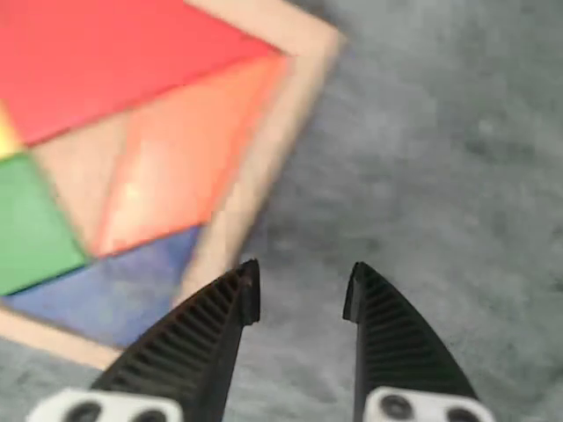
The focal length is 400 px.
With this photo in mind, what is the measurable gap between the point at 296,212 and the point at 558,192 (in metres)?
0.076

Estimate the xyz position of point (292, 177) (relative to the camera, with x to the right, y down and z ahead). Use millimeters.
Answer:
(5, -8, 117)

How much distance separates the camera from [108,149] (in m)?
0.107

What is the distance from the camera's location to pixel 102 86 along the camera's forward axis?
101mm

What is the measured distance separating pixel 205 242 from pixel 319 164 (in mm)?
40

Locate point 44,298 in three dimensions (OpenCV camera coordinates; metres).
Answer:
(-0.071, 0.028, 0.124)

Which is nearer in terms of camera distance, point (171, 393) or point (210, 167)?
point (171, 393)

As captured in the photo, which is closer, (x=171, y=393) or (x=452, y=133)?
(x=171, y=393)

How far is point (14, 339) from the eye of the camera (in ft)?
0.407

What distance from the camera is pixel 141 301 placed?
0.121 metres

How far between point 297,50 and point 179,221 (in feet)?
0.180

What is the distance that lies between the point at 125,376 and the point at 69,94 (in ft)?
0.228

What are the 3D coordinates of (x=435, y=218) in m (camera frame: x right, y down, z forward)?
(0.047, 0.004, 0.119)

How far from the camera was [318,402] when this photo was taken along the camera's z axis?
14.3cm

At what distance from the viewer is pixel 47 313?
12.5 cm

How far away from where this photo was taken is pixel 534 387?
138 millimetres

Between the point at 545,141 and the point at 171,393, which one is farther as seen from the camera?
the point at 545,141

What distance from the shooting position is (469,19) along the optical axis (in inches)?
3.97

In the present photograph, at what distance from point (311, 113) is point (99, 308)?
8.7 cm

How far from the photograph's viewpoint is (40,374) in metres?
0.141

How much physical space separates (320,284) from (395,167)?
4.3 cm
